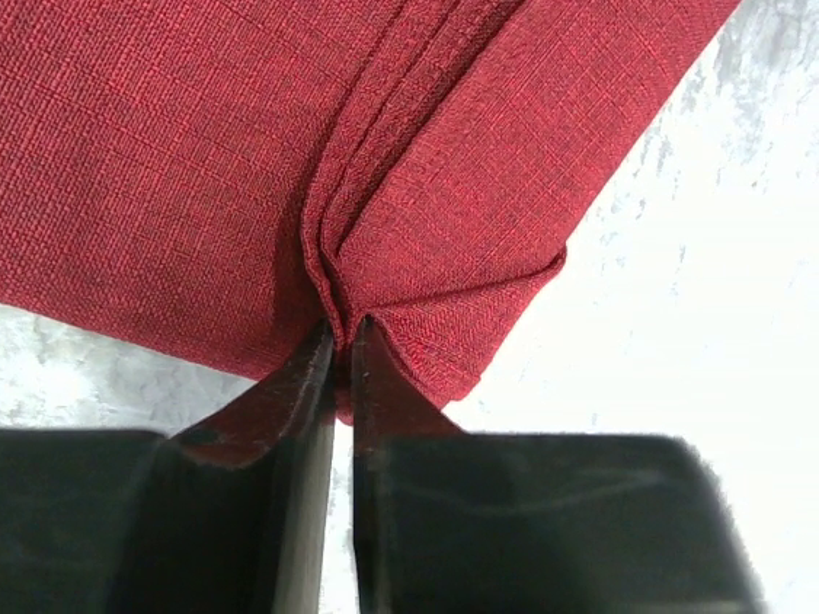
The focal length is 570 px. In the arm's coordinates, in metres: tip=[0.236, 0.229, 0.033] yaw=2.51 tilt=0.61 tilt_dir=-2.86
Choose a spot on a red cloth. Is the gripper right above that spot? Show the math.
Red cloth: at (184, 137)
Where the gripper would land: (326, 309)
Gap right in the picture ≈ -0.032 m
Gap up in the picture ≈ 0.049 m
Picture right, in the arm's axes = (cos(yaw), sin(yaw)) = (cos(2.51), sin(2.51)) = (-0.807, 0.590)
Picture up, in the arm's axes = (-sin(yaw), cos(yaw)) = (-0.590, -0.807)
Move = gap right × picture right + gap up × picture up = -0.032 × (-0.807, 0.590) + 0.049 × (-0.590, -0.807) = (-0.003, -0.058) m
New position = tip + move = (0.236, 0.229) + (-0.003, -0.058) = (0.233, 0.171) m
Length of the move = √((-0.003)² + (-0.058)²) = 0.058 m
Lined up (within 0.02 m)? 0.058 ≥ 0.02, so no
